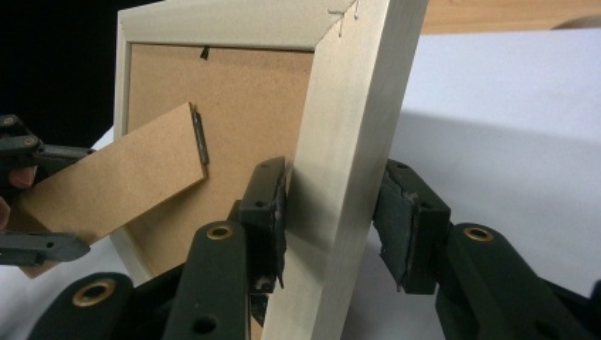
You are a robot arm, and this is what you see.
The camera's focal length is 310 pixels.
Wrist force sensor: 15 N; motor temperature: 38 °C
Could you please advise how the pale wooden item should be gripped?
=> Gently, by its solid edge
So how far away from us is point (x=301, y=231) in this picture, in mm? Tell me briefly.
=> 94 millimeters or so.
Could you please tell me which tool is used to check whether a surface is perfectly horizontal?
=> A spirit level
Depth check: is the stand at (x=119, y=176) in front of point (x=211, y=194) from the camera's point of view? Reply YES or NO.
=> NO
From the camera's point of view, is point (x=68, y=245) or point (x=162, y=325) farther away? Answer in a sentence.
=> That would be point (x=68, y=245).
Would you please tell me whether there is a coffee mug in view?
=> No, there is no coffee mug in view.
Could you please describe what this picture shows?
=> Black gripper jaws are around one side of a pale wooden frame with a brown backing board, while another gripper at the left holds a brown strip of board.
Of point (x=357, y=323) and point (x=495, y=258), which has the smaller depth? Tell me briefly.
=> Point (x=495, y=258), it seems.
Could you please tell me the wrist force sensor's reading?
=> 15 N
